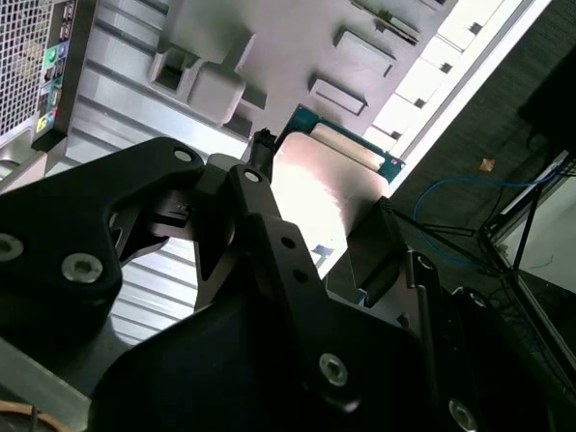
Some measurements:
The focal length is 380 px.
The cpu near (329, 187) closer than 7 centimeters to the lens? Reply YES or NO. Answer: NO
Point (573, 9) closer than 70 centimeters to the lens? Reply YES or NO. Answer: NO
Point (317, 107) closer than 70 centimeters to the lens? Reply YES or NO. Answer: YES
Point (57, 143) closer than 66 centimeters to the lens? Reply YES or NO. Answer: YES
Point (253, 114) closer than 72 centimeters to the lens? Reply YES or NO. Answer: YES
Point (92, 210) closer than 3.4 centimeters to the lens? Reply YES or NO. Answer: NO
